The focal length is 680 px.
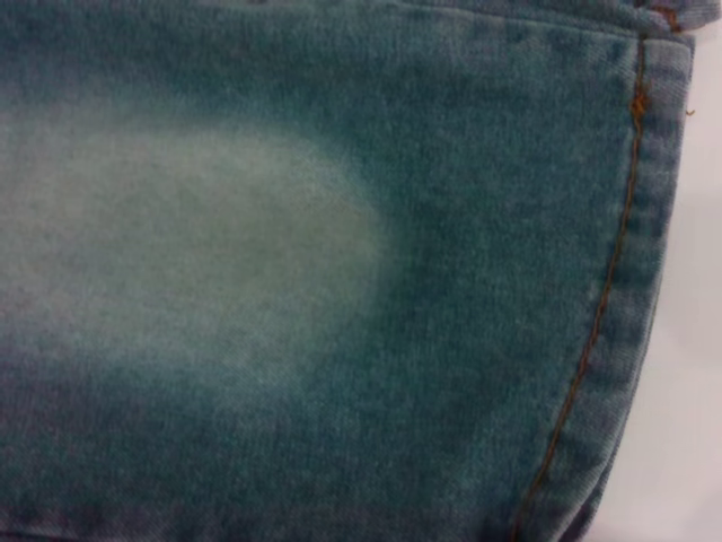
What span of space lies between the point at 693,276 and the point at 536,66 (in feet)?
0.250

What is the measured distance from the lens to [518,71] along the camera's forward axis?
0.666 ft

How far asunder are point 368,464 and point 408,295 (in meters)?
0.050

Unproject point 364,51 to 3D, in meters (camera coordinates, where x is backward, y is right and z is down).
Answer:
(-0.212, -0.001, -0.068)

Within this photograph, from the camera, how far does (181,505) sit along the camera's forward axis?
0.638ft

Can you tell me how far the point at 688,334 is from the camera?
19.6cm

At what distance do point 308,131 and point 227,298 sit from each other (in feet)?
0.190

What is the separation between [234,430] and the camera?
7.70 inches

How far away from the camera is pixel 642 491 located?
188mm

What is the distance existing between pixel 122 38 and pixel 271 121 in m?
0.054

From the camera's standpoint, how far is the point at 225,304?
0.683ft

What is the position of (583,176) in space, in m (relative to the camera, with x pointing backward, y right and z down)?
(-0.203, 0.063, -0.028)

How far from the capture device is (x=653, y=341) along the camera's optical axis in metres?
0.197

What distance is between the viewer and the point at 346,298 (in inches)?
8.06

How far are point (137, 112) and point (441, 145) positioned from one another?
3.88 inches

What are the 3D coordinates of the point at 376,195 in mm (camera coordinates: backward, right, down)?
(-211, 2, -24)

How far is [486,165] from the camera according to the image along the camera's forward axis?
0.682ft

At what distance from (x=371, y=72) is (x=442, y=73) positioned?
0.87 inches
